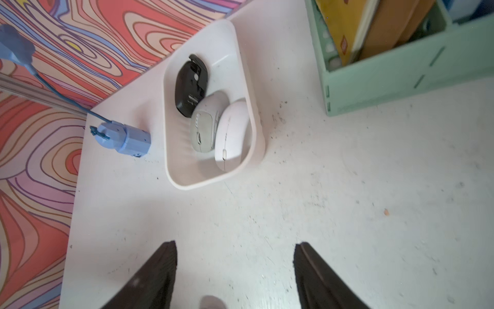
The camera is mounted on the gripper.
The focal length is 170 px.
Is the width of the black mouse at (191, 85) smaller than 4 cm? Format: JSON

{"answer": false}

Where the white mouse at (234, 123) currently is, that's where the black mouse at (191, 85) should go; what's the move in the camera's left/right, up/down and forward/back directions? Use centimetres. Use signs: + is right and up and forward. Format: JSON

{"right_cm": 8.2, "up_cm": -7.6, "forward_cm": -5.5}

